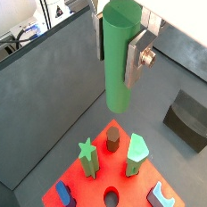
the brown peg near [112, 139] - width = 2.7 cm
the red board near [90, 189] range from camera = 32.5 cm
